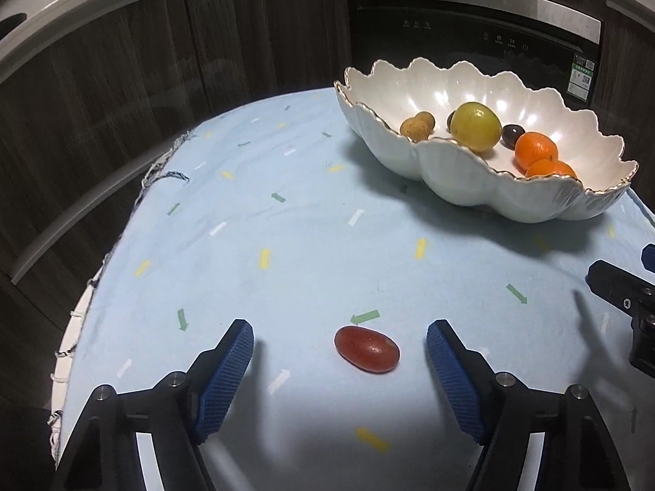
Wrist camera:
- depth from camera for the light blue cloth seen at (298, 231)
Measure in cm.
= 18.1
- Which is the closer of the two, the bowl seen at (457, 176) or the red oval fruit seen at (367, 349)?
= red oval fruit
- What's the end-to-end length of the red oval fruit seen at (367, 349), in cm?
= 3.1
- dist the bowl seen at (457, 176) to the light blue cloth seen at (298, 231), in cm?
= 10.4
